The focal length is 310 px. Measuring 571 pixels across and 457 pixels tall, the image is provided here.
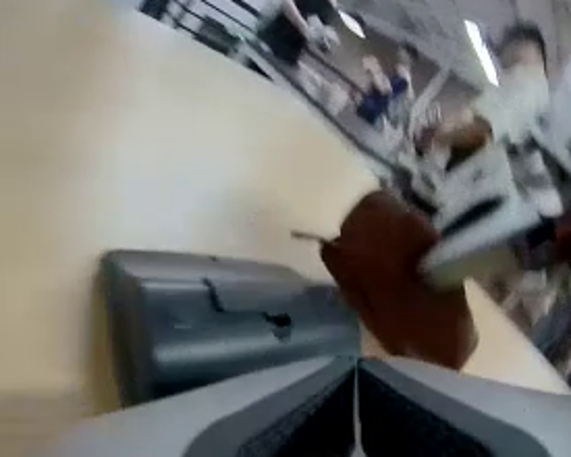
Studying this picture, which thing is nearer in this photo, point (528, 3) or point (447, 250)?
point (447, 250)

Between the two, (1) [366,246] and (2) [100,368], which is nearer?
(2) [100,368]

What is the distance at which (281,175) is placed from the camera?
1.215 ft

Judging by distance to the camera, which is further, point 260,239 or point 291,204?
point 291,204

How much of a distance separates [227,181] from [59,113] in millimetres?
142

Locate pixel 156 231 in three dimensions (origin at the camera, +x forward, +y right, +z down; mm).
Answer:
(182, -75, 2)

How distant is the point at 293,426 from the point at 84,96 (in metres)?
0.280

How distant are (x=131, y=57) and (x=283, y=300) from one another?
37.8cm

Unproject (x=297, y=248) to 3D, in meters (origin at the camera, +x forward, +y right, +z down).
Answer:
(0.265, 0.010, 0.017)

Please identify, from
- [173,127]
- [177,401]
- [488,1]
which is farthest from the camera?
[488,1]

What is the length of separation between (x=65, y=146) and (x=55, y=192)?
4.5 centimetres

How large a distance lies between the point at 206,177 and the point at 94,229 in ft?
0.395

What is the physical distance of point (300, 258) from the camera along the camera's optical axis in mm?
255

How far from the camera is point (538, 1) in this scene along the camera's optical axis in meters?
1.877

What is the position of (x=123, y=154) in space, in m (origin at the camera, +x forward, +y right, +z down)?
(0.214, -0.116, -0.050)

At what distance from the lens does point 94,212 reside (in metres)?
0.162

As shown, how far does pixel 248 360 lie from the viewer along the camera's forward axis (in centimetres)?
13.2

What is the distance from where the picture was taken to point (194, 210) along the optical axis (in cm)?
21.9

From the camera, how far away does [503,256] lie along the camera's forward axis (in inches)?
7.03

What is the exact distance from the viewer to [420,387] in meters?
0.079

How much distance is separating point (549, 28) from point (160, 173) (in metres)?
3.867

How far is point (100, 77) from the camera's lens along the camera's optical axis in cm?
27.4

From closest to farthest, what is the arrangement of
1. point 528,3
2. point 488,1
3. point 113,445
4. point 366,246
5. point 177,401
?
point 113,445 < point 177,401 < point 366,246 < point 528,3 < point 488,1
